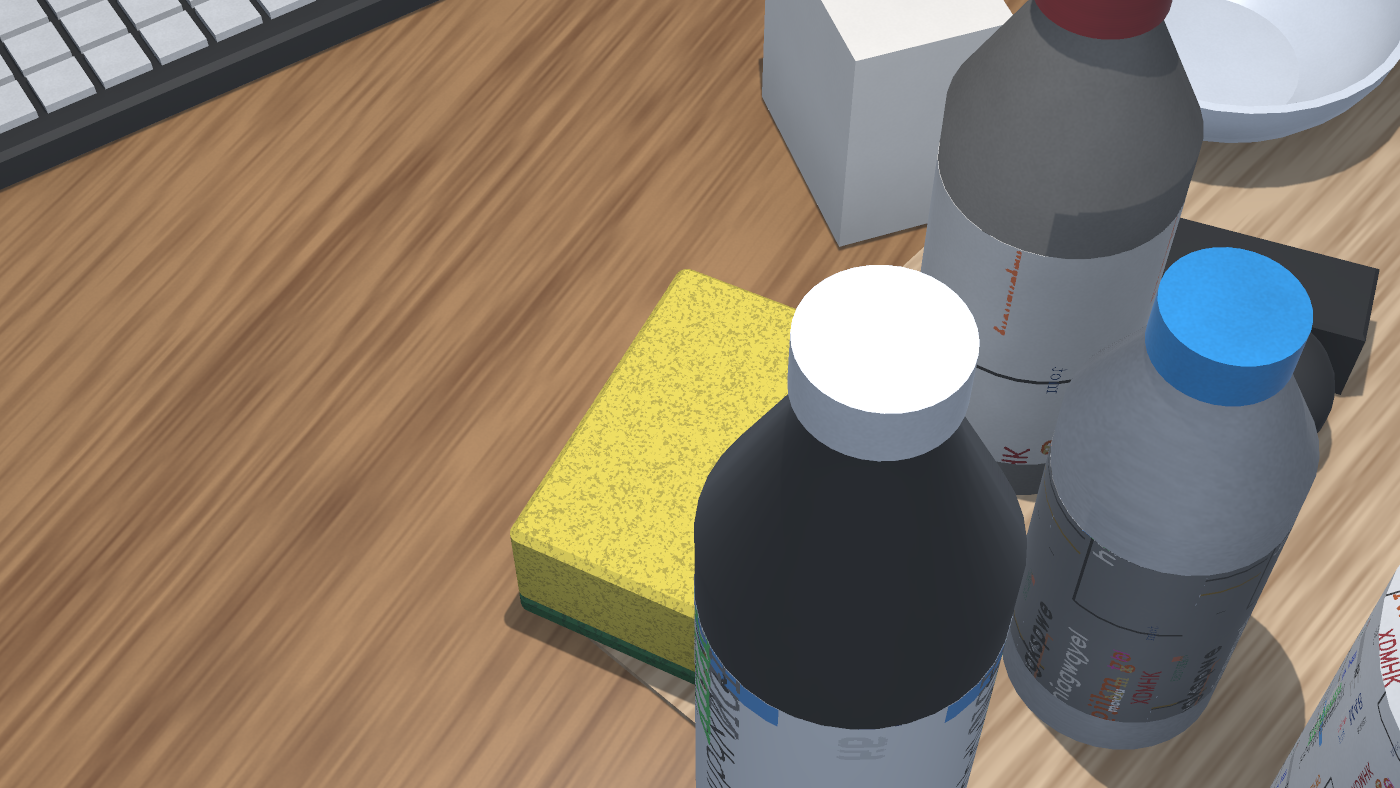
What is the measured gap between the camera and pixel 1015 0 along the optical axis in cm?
62.5

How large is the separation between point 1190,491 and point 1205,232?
167 mm

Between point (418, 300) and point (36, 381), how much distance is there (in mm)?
110

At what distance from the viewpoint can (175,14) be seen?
59.7 cm

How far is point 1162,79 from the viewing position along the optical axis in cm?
40.6

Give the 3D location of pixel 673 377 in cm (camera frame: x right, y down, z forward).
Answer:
(-0.7, -0.4, 48.4)

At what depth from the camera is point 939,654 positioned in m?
0.33

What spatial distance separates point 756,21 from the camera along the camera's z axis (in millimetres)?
620

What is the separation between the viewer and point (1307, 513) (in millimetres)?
502

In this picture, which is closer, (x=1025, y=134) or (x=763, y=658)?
(x=763, y=658)

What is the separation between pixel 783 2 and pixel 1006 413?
14.8 centimetres

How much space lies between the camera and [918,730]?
34.4 centimetres

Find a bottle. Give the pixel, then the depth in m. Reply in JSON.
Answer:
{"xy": [1165, 504], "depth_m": 0.380}

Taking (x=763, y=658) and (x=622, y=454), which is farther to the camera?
(x=622, y=454)

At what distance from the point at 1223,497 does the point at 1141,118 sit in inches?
3.39

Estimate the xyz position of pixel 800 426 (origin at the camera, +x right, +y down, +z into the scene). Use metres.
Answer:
(0.017, 0.005, 0.310)

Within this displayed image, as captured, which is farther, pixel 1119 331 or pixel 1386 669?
pixel 1119 331

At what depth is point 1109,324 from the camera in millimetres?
450
